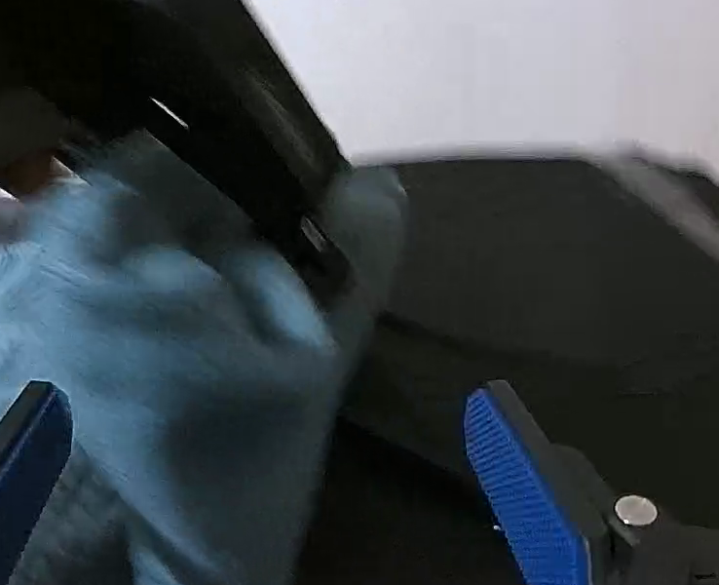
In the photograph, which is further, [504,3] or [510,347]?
[504,3]

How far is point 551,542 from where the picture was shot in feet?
0.270

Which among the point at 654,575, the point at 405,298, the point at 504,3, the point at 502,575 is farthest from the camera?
the point at 504,3

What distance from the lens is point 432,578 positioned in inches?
7.70

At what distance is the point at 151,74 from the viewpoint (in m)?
0.110

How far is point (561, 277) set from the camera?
36.2 centimetres

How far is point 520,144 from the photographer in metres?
0.986

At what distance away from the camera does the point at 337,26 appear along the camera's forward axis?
0.929 metres

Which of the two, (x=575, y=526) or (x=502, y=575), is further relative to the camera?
(x=502, y=575)

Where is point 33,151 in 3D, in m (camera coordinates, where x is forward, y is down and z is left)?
(0.124, -0.032, 0.076)

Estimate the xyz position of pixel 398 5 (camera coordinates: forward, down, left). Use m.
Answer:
(0.895, -0.457, -0.075)

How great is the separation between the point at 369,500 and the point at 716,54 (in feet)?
3.220

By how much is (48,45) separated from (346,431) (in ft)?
0.652

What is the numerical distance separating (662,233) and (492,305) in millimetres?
167

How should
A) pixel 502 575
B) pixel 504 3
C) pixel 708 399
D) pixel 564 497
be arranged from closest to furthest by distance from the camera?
pixel 564 497 < pixel 502 575 < pixel 708 399 < pixel 504 3

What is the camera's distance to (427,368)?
0.972 ft

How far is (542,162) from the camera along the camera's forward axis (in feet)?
1.721

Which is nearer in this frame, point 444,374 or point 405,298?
point 444,374

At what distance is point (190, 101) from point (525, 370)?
0.733ft

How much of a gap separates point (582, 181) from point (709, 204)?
116 millimetres

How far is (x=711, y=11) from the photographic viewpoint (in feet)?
2.629

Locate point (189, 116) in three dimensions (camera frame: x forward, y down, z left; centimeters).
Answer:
(12.2, -3.8, 3.6)
